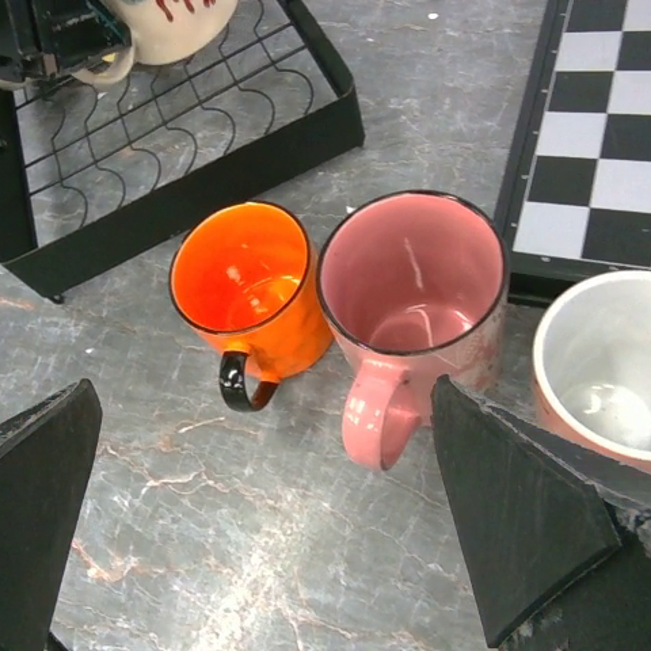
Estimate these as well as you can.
Would choosing the white cup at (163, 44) be an error if the request was for whichever of the white cup and the pink mug at (414, 254) is further left in the image?
Answer:
no
So that the arms' paths don't cross, which object should the left-hand arm in the image handle, the pink mug at (414, 254) or the white cup?
Answer:
the white cup
